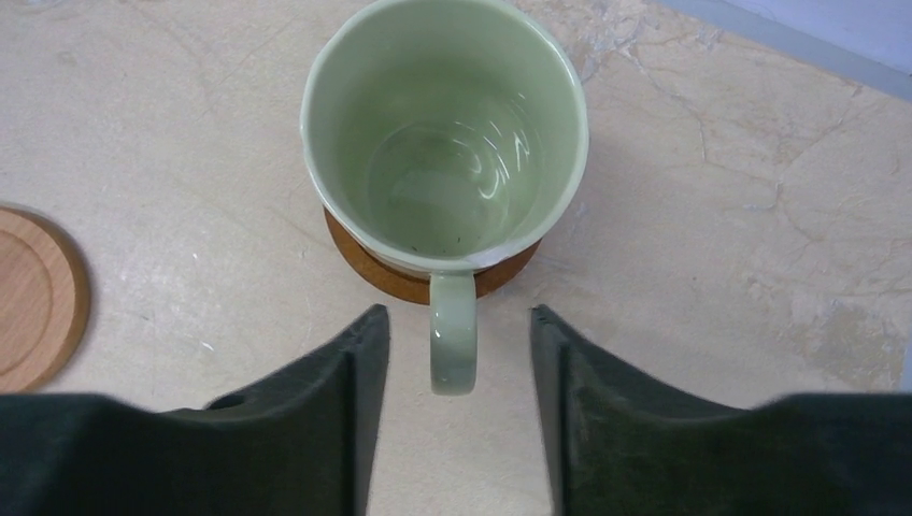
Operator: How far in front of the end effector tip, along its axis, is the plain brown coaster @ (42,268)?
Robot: 4.6 cm
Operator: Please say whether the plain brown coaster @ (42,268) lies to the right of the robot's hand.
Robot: No
